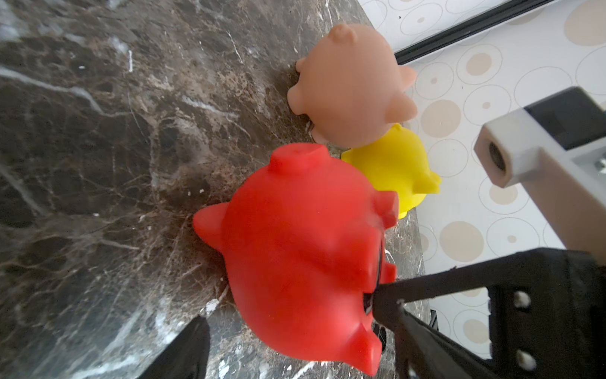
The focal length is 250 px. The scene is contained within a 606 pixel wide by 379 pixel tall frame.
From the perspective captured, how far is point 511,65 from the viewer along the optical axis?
66.2 centimetres

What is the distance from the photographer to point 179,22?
17.2 cm

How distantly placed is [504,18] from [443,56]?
0.491 ft

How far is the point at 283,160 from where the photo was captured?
0.127 m

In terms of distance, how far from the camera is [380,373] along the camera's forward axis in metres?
0.360

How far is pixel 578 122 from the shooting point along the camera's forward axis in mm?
120

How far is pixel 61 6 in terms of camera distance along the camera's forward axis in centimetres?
11.9

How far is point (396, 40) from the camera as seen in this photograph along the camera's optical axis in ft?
2.442

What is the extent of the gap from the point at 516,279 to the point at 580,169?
5.7cm

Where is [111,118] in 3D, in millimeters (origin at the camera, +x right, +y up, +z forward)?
(-100, 35, 130)

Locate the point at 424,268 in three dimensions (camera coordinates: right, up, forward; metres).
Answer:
(0.363, -0.222, 0.752)

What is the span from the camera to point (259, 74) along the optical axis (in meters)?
0.236

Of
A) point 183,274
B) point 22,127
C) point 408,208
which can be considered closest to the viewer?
point 22,127

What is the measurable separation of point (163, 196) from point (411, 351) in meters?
0.141

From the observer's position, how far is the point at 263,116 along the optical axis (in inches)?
9.10

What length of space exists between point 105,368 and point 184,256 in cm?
5.7

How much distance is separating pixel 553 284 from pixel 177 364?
0.443 feet

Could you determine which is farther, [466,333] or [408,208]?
[466,333]

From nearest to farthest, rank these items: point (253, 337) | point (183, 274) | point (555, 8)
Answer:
point (183, 274)
point (253, 337)
point (555, 8)

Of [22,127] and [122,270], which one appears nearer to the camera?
[22,127]

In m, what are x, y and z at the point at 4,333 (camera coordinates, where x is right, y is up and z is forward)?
(-0.111, -0.050, 0.092)

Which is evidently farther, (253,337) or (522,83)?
(522,83)

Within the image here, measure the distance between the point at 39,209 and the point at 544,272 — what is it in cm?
20.7
